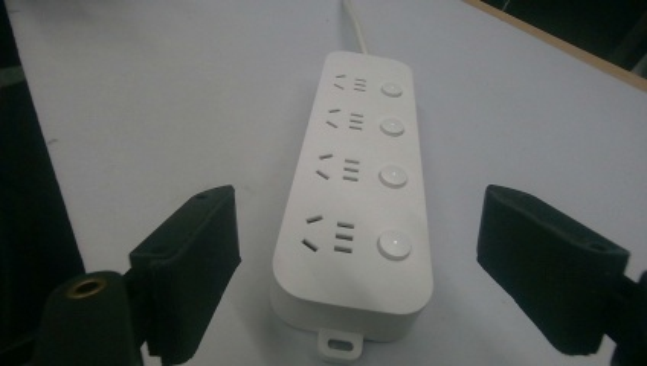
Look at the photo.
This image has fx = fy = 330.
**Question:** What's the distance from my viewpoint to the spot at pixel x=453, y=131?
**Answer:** 260 millimeters

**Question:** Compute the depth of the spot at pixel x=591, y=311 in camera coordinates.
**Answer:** 66 millimeters

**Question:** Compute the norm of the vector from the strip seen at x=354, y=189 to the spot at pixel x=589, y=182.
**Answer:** 196 millimeters

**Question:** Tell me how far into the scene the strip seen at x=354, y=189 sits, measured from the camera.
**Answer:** 163 millimeters

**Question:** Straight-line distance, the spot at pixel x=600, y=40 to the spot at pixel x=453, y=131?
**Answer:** 1694 millimeters

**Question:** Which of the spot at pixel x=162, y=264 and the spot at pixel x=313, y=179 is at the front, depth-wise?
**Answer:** the spot at pixel x=162, y=264

